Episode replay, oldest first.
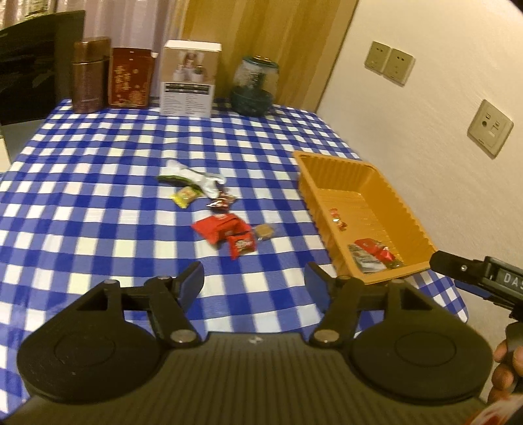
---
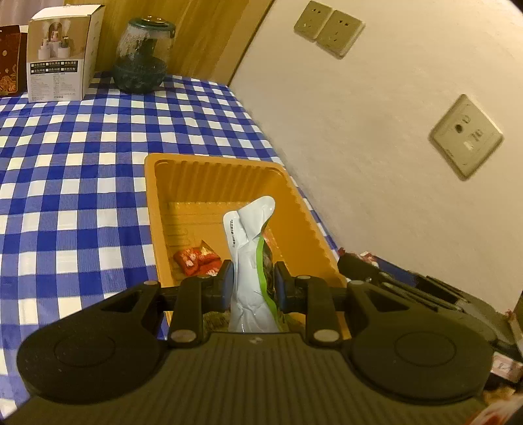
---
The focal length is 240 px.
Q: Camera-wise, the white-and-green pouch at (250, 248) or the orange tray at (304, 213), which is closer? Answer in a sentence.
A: In this photo, of the white-and-green pouch at (250, 248) and the orange tray at (304, 213), the one closer to the camera is the white-and-green pouch.
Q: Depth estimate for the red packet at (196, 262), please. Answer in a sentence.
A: The distance between the lens and the red packet at (196, 262) is 26.8 cm.
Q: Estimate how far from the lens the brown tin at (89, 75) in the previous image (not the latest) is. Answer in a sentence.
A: As far as I can tell, the brown tin at (89, 75) in the previous image (not the latest) is 43.1 cm from the camera.
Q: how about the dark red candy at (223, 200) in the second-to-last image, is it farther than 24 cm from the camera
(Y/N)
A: Y
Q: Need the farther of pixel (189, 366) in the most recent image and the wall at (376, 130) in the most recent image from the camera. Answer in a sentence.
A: Between pixel (189, 366) in the most recent image and the wall at (376, 130) in the most recent image, the greater distance from the camera belongs to the wall at (376, 130) in the most recent image.
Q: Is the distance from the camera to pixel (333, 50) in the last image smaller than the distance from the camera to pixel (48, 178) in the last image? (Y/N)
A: N
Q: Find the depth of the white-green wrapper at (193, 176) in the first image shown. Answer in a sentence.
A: The camera is separated from the white-green wrapper at (193, 176) in the first image shown by 38.4 cm.
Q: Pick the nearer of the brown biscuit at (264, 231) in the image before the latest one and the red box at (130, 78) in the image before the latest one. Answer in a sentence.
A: Out of the brown biscuit at (264, 231) in the image before the latest one and the red box at (130, 78) in the image before the latest one, closest to the camera is the brown biscuit.
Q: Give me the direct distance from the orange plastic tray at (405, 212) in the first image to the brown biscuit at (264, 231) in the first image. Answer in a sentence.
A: The vector from the orange plastic tray at (405, 212) in the first image to the brown biscuit at (264, 231) in the first image has a length of 27.5 cm.
